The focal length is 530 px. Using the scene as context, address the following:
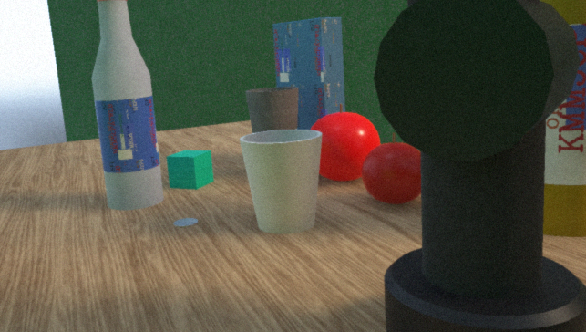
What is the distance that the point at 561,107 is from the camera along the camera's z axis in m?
0.397

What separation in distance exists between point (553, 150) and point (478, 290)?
19.9cm

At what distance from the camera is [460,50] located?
0.221 m

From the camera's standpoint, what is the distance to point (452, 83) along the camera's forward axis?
0.225 metres

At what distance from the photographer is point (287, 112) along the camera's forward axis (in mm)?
637

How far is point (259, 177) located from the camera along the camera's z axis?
1.452ft

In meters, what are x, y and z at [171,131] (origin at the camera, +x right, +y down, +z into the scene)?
(-0.255, -0.072, 1.107)

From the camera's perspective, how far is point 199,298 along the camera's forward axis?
13.49 inches

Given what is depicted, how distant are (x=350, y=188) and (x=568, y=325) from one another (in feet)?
1.160

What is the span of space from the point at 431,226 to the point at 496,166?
43mm

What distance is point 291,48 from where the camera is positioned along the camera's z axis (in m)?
0.704

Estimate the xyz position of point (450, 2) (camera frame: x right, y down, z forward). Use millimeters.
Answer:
(63, -66, 219)

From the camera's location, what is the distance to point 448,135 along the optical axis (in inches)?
9.10

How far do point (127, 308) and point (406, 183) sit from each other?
0.887 ft

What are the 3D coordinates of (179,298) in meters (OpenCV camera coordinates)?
(-0.074, 0.086, 0.344)

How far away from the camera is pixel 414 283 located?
27.1 centimetres

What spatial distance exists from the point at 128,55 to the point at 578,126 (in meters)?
0.402
